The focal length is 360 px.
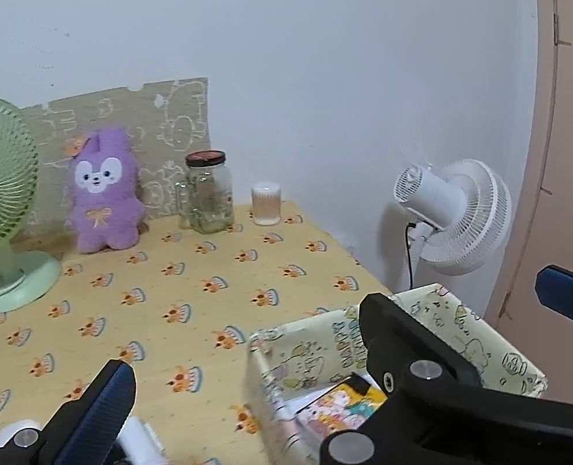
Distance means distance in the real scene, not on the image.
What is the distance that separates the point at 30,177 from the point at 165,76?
12.95 inches

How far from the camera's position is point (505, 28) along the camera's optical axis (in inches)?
32.90

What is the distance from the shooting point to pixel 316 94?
2.428 ft

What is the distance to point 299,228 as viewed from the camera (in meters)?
0.666

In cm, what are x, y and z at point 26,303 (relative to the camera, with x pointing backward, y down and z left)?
(-43.8, 10.1, 40.0)

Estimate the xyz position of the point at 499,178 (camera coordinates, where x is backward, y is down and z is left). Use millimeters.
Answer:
(-724, -135, -496)

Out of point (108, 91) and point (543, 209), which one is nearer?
point (108, 91)

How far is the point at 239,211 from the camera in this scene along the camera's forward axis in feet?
2.443

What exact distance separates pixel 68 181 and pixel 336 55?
0.606m

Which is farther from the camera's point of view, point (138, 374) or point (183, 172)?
point (183, 172)

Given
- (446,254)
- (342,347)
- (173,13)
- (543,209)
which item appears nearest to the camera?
(342,347)

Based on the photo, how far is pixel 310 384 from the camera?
30.0cm

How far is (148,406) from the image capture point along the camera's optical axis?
0.303 m

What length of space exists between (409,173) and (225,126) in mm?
412

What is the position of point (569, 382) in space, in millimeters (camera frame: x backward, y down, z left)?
(-896, 503, -1027)

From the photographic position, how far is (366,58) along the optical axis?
74.2 cm

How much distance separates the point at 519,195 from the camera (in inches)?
43.09

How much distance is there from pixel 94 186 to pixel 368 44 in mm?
650

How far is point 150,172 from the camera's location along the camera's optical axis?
678 millimetres

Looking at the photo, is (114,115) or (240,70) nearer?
(114,115)

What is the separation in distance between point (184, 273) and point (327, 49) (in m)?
0.553

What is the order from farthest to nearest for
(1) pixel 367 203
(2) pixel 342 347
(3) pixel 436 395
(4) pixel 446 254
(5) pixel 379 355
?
(1) pixel 367 203, (4) pixel 446 254, (2) pixel 342 347, (5) pixel 379 355, (3) pixel 436 395

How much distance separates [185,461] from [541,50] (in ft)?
4.516
